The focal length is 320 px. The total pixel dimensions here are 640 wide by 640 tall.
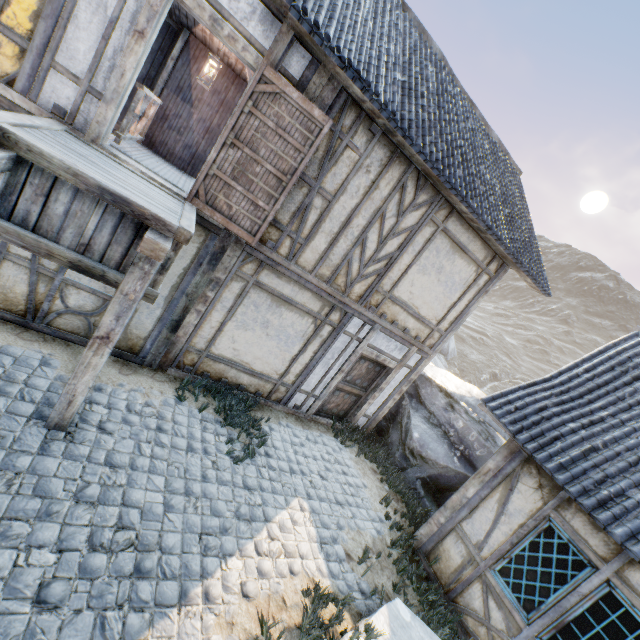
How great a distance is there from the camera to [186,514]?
4.14 metres

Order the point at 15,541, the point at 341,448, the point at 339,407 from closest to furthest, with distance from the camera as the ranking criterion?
1. the point at 15,541
2. the point at 341,448
3. the point at 339,407

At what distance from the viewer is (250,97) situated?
4.52 meters

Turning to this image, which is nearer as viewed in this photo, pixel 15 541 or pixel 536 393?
pixel 15 541

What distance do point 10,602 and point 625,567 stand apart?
22.0ft

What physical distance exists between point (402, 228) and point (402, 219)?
19 cm

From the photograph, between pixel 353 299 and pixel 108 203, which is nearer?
pixel 108 203

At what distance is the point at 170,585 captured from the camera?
340cm

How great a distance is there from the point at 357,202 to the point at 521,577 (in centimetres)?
658

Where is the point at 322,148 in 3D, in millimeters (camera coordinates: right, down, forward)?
(41, -2812, 5246)

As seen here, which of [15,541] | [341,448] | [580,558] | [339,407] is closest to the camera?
[15,541]

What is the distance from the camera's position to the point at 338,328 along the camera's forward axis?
22.9 feet

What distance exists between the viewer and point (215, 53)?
816cm

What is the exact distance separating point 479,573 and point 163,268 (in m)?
6.65

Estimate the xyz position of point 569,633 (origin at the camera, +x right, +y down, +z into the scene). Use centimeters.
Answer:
(332, 417, 426)

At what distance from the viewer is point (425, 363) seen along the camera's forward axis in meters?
8.42

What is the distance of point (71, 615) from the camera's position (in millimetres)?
2789

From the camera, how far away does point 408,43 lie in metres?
6.60

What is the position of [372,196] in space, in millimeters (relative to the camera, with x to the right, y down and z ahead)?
(965, -2270, 5883)

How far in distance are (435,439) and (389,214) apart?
5.87 metres

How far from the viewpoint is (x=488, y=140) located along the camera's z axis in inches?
340

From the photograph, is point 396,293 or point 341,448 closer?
point 396,293

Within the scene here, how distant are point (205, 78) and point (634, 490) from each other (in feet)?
33.0
